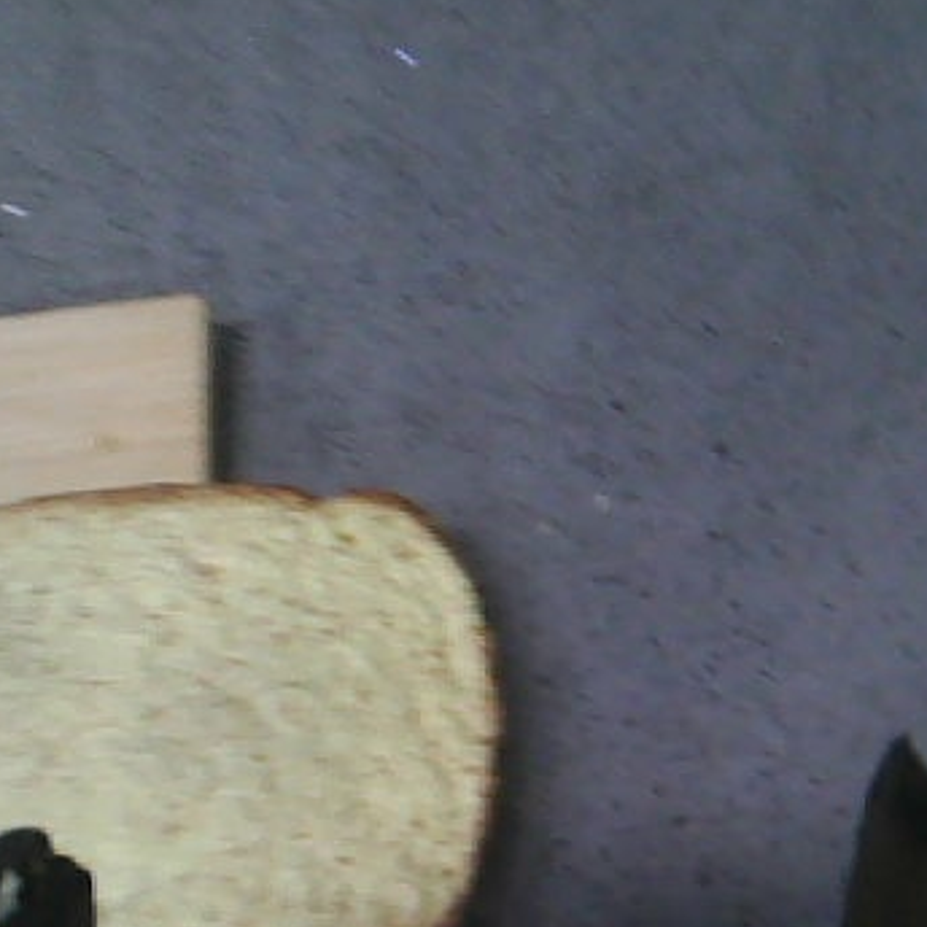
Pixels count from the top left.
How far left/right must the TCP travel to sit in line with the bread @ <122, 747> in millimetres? left: 63
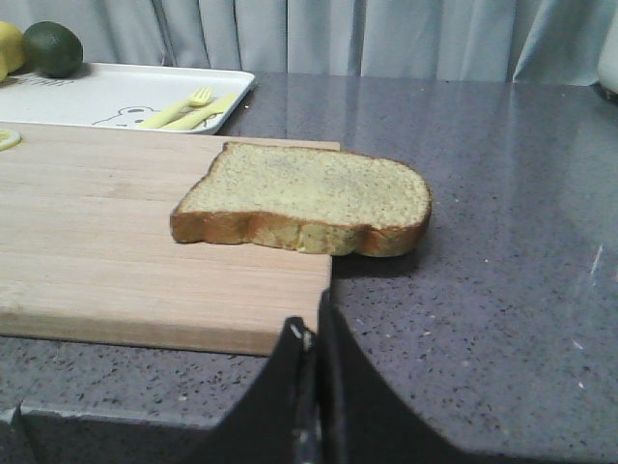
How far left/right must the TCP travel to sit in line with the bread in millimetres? left: 6
